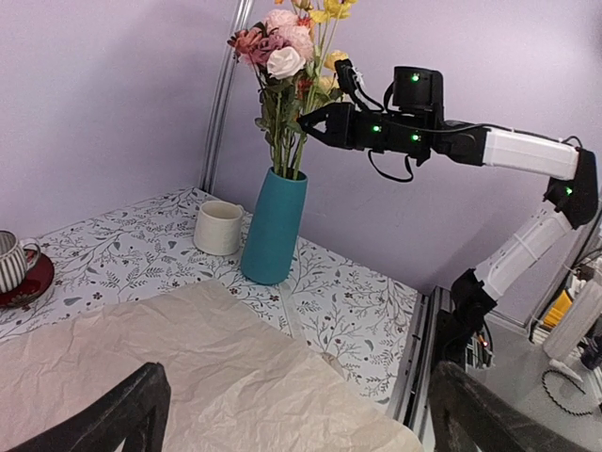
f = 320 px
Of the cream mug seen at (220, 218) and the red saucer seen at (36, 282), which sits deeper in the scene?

Farther: the cream mug

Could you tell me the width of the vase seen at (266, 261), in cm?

roughly 9cm

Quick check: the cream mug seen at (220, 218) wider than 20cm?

No.

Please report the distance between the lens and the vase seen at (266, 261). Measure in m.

0.58m or so.

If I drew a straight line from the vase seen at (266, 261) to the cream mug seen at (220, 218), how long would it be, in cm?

Around 13cm.

